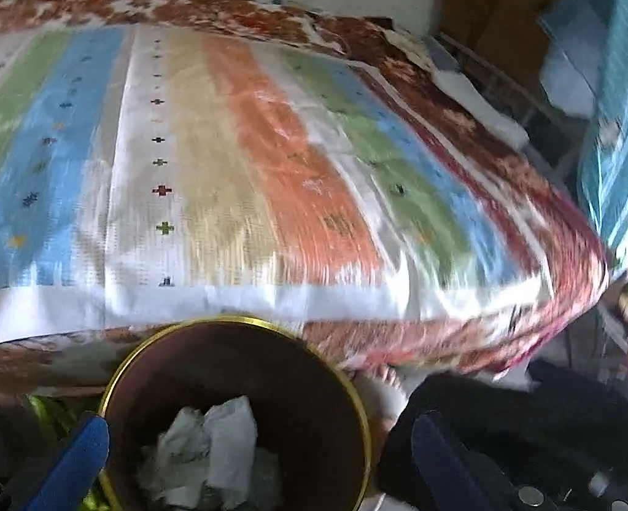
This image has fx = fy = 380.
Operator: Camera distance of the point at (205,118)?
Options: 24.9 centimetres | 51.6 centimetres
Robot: 51.6 centimetres
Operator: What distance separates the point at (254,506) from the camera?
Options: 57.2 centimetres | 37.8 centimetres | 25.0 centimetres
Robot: 37.8 centimetres
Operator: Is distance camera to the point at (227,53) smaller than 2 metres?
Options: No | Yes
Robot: Yes
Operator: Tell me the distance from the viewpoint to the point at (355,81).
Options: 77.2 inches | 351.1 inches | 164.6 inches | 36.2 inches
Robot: 36.2 inches
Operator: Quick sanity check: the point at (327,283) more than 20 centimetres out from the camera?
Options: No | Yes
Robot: Yes
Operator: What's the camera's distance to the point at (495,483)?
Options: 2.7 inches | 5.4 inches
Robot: 2.7 inches
